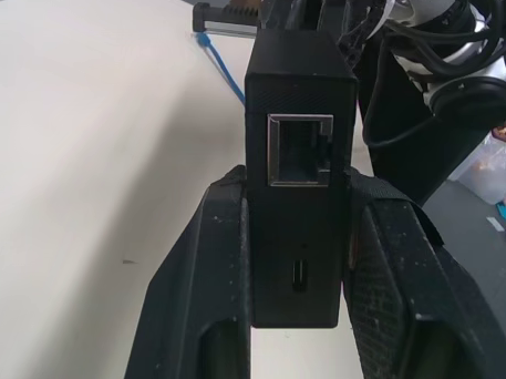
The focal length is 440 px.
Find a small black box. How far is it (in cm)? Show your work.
Location: (301, 83)
Edge pixels: (247, 178), (348, 178)
Size in the image = 348 - 247 = 101 px
Real size ~ 1.9 cm
Distance from the camera = focal length * real size / size in the image = 440 * 1.9 / 101 = 8.3 cm
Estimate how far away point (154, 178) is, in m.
0.282
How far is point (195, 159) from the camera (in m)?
0.318
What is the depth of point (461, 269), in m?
0.064
